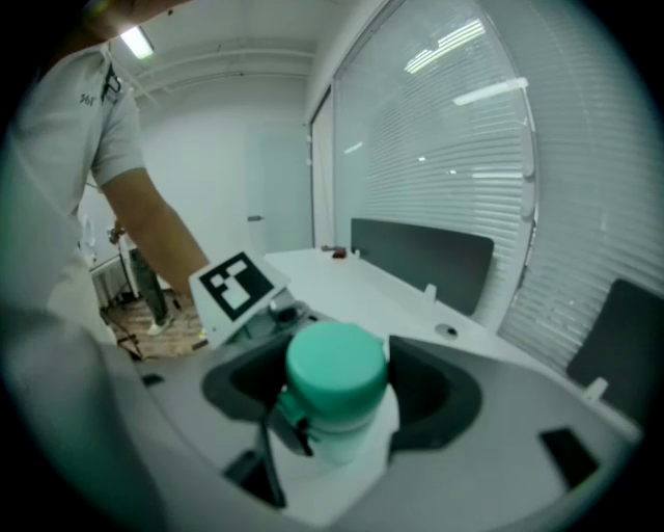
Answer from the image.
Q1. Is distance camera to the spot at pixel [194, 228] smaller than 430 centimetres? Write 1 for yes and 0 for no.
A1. 1

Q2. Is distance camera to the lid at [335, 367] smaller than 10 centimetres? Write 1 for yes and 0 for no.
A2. 1

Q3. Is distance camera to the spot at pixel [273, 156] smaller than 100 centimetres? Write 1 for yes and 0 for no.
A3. 0

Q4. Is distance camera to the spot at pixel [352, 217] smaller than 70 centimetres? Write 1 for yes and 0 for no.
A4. 0

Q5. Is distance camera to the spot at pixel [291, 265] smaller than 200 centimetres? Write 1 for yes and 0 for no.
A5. 1

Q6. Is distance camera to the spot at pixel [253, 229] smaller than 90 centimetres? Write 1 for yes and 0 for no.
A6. 0

